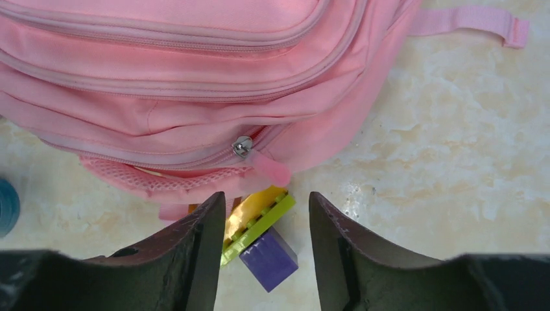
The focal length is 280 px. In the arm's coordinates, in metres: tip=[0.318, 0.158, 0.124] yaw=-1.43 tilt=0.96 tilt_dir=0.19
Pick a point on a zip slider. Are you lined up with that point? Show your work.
Zip slider: pixel (274, 170)
Going straight down, the gripper lands at: (275, 191)
Offset right in the picture ≈ 0.002 m
Offset up in the picture ≈ 0.015 m
Picture right, in the arm's axes = (cos(yaw), sin(yaw)) = (cos(-1.43), sin(-1.43)) = (0.140, -0.990)
Picture up, in the arm's axes = (-sin(yaw), cos(yaw)) = (0.990, 0.140)
Move = offset right * picture right + offset up * picture up = 0.002 * (0.140, -0.990) + 0.015 * (0.990, 0.140) = (0.015, 0.000) m
Goal = tip + move = (0.318, 0.158) + (0.015, 0.000) = (0.333, 0.158) m
Distance to move = sqrt(0.015^2 + 0.000^2) = 0.015 m
Lined up (within 0.02 m)? 0.015 < 0.02, so yes
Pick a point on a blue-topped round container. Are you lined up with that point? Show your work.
Blue-topped round container: pixel (8, 194)
Going straight down, the gripper lands at: (275, 191)
Offset right in the picture ≈ -0.250 m
Offset up in the picture ≈ -0.006 m
Picture right, in the arm's axes = (cos(yaw), sin(yaw)) = (cos(-1.43), sin(-1.43)) = (0.140, -0.990)
Picture up, in the arm's axes = (-sin(yaw), cos(yaw)) = (0.990, 0.140)
Move = offset right * picture right + offset up * picture up = -0.250 * (0.140, -0.990) + (-0.006) * (0.990, 0.140) = (-0.041, 0.247) m
Goal = tip + move = (0.318, 0.158) + (-0.041, 0.247) = (0.277, 0.405) m
Distance to move = sqrt((-0.041)^2 + 0.247^2) = 0.250 m
Lined up (within 0.02 m)? 0.250 >= 0.02, so no
